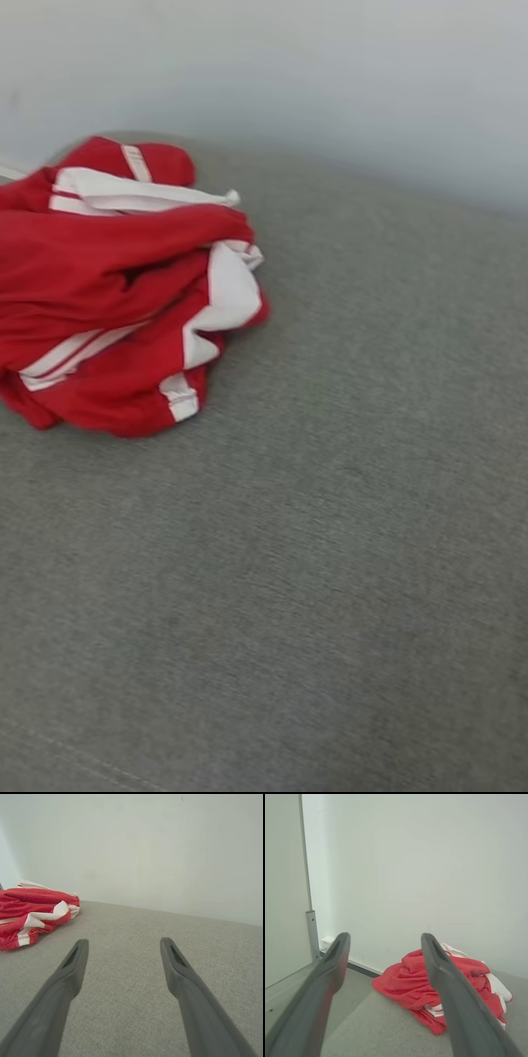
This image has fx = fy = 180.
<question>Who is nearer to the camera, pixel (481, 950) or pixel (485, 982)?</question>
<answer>pixel (485, 982)</answer>
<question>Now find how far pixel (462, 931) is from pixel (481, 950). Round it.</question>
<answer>approximately 0.10 meters</answer>
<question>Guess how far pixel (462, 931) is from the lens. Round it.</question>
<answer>approximately 0.70 meters</answer>
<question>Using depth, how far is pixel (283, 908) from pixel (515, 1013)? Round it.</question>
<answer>approximately 0.86 meters</answer>
